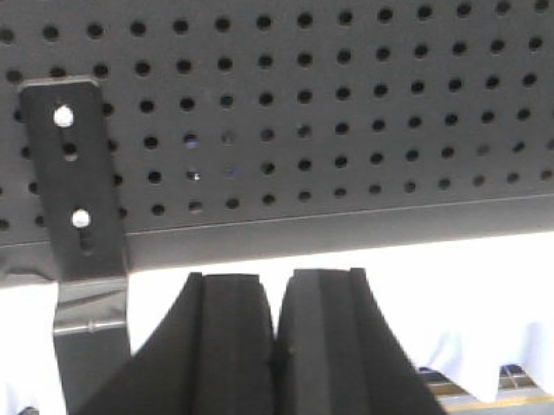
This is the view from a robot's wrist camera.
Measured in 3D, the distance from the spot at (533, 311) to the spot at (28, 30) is 24.3 centimeters.
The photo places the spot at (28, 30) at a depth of 25.0 centimeters.
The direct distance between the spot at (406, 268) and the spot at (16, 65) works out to 18.5 centimeters.
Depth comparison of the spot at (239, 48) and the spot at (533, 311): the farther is the spot at (533, 311).
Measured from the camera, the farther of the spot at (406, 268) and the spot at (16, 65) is the spot at (406, 268).
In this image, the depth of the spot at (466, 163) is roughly 30.6 centimeters.
